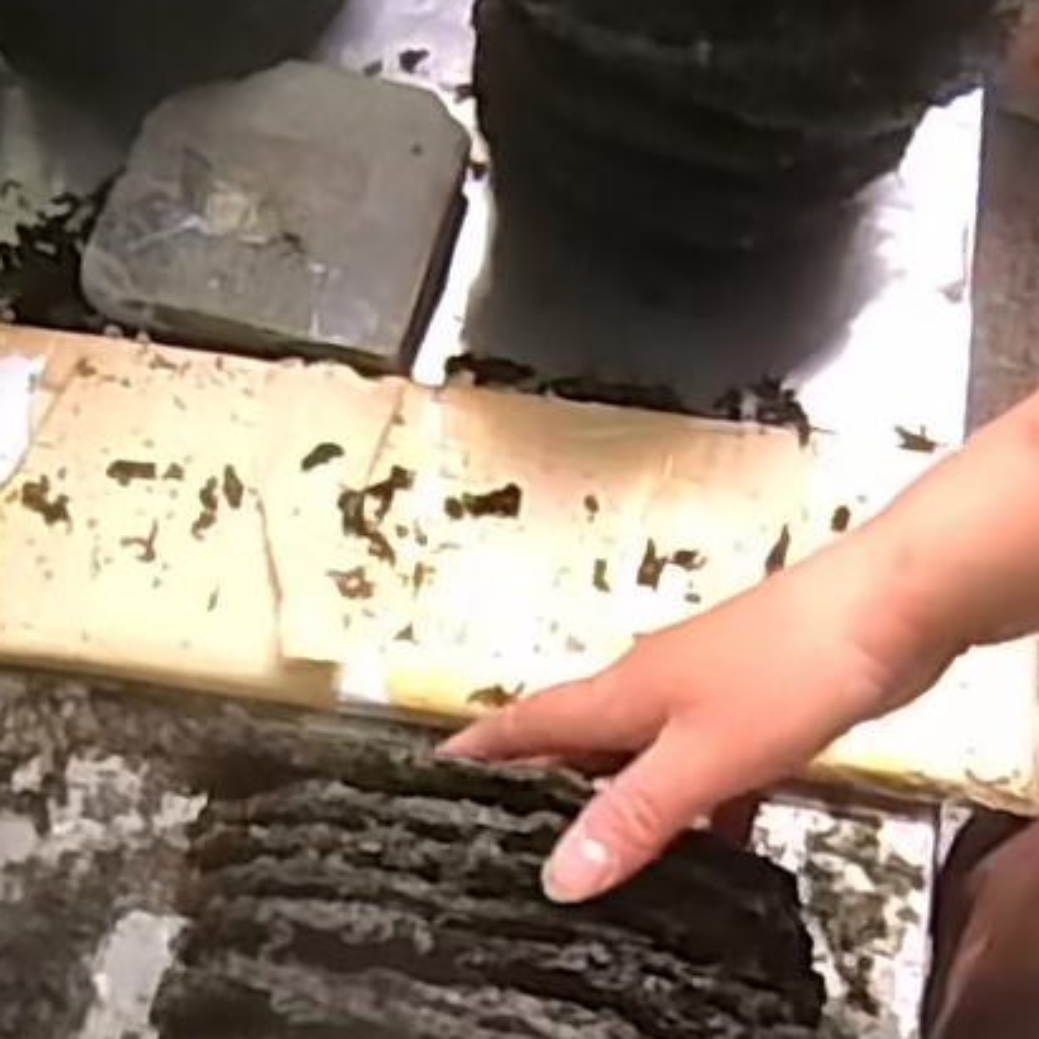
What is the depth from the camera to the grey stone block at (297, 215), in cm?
69.9
